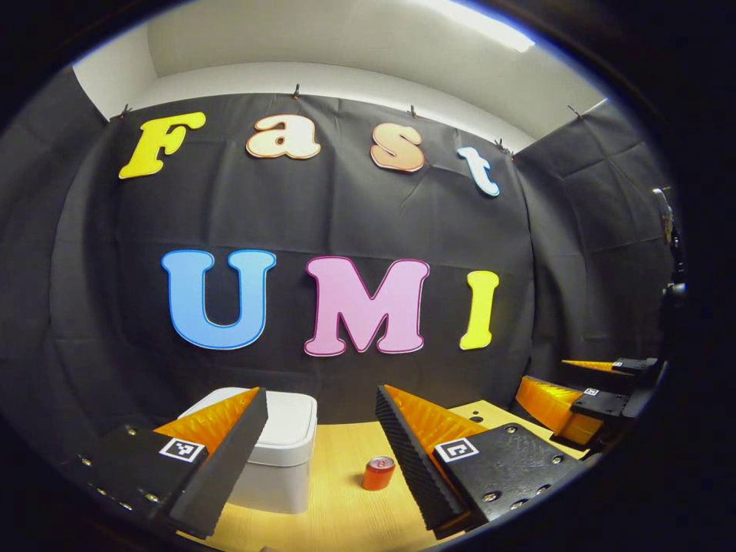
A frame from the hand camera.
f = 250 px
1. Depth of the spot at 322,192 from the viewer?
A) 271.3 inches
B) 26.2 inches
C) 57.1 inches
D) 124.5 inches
B
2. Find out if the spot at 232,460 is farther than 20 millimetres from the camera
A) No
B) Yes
B
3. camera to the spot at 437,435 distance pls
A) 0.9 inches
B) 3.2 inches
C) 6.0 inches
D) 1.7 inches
B
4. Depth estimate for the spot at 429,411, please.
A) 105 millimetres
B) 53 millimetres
A
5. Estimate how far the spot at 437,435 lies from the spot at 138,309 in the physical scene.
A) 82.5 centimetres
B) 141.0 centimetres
A
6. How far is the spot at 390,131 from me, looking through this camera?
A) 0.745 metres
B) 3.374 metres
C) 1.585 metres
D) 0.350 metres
A
